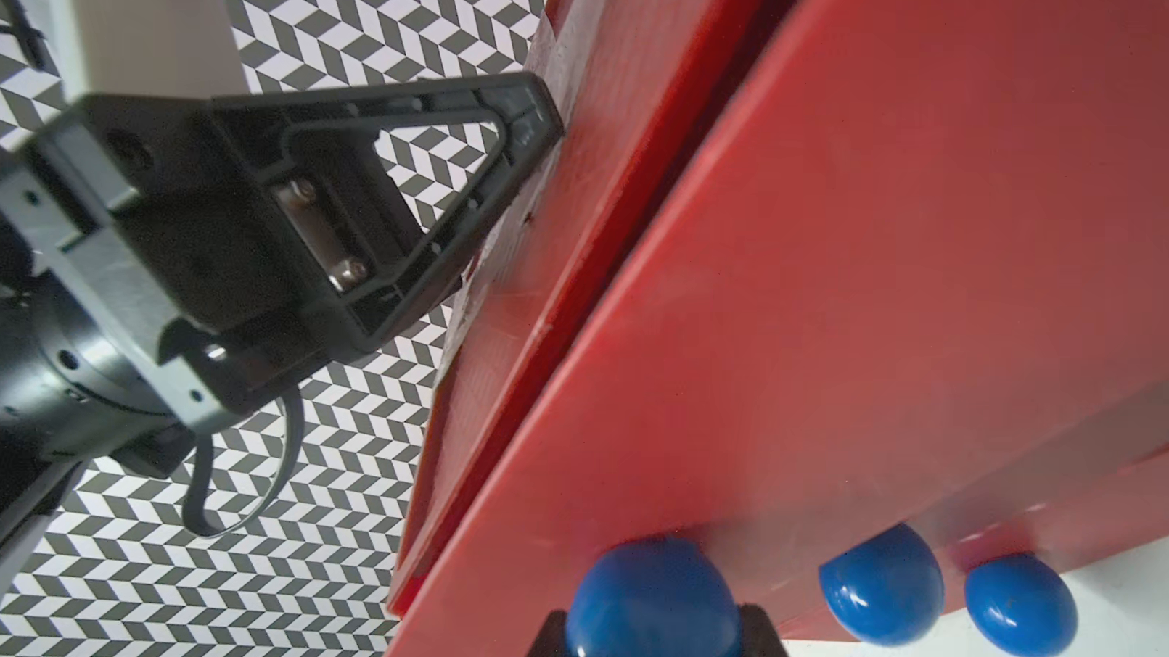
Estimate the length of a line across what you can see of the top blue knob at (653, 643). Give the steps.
Physical size ≈ 2.8 cm
Edge pixels: (566, 647), (740, 641)
Size in pixels = √((740 - 566)² + (647 - 641)²) = 174 px
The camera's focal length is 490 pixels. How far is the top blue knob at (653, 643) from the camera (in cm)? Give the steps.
Depth = focal length · physical size / size in pixels = 490 · 2.8 / 174 = 7.9 cm
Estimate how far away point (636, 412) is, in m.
0.070
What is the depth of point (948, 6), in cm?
3.7
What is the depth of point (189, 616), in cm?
61.7
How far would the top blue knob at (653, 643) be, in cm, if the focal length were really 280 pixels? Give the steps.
Depth = focal length · physical size / size in pixels = 280 · 2.8 / 174 = 4.5 cm
